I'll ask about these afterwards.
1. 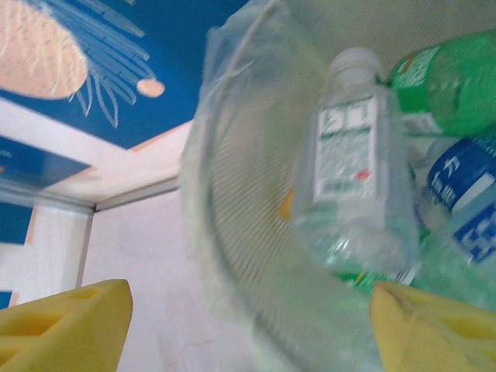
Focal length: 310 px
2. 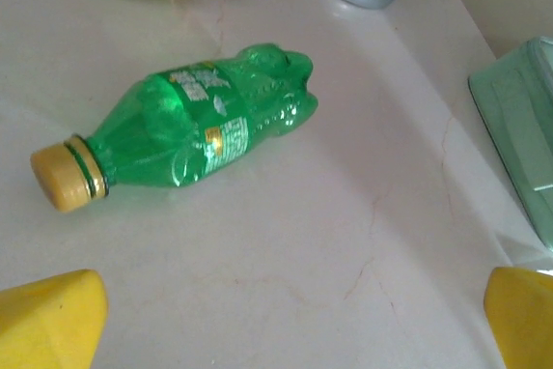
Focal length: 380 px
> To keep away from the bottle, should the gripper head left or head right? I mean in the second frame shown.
Right
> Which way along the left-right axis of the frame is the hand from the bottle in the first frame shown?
Left
